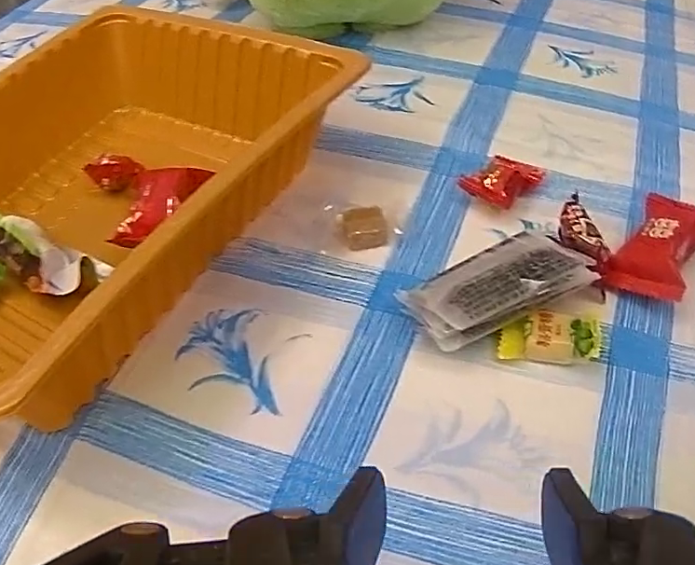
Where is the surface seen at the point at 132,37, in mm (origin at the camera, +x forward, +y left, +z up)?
(431, 148, 162)

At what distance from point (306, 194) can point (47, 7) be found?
0.417m

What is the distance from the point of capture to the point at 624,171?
1.278 feet

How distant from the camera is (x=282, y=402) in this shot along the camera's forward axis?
28.9cm

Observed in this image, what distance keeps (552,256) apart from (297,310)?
121 millimetres

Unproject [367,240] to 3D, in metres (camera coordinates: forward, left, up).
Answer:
(0.350, -0.010, 0.021)

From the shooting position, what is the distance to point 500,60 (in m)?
0.490

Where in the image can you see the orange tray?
(264, 172)

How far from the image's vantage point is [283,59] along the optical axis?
1.267ft

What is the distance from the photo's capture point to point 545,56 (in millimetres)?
498

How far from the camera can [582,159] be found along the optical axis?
39.8 centimetres

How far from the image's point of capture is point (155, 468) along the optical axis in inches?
10.52

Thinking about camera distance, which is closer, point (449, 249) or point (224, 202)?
point (224, 202)

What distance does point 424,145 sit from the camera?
41.1 cm

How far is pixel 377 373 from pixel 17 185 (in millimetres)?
265

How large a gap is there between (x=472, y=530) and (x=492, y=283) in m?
0.106

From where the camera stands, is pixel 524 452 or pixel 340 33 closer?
pixel 524 452

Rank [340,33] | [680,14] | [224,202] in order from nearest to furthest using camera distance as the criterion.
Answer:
1. [224,202]
2. [340,33]
3. [680,14]
